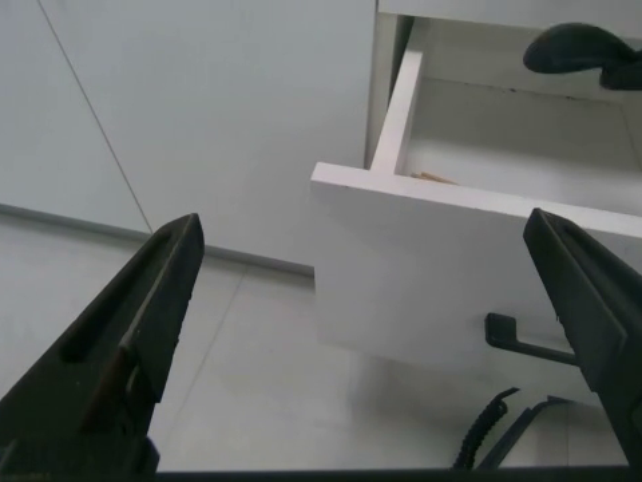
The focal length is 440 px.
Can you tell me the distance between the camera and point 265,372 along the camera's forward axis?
2.536 feet

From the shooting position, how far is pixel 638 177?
53.0 cm

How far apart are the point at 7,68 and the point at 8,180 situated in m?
0.29

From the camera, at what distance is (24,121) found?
0.70 m

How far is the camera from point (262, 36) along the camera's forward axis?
19.14 inches

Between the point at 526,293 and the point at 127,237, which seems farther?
the point at 127,237

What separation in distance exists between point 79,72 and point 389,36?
1.382ft

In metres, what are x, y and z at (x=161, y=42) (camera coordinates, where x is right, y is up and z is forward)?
(-0.188, 0.236, 0.526)

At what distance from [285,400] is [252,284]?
0.798ft

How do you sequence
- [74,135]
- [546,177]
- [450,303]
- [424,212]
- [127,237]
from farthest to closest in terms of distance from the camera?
[127,237]
[74,135]
[546,177]
[450,303]
[424,212]

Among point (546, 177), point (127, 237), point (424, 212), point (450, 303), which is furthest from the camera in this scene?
point (127, 237)

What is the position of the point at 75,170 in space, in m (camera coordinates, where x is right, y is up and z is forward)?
(-0.423, 0.121, 0.769)

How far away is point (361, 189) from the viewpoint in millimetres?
250

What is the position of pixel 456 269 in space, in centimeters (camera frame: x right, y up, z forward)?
(9.2, -1.9, 28.9)

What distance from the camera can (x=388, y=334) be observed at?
1.258ft

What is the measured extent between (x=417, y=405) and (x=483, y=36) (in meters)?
0.59

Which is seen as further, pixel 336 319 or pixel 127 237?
pixel 127 237

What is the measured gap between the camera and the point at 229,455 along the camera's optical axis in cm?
69.2

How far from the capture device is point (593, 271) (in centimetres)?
9.8

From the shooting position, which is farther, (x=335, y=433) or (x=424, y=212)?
(x=335, y=433)

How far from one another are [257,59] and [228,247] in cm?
40.3

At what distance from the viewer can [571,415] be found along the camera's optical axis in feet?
2.26

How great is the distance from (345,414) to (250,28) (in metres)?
0.59
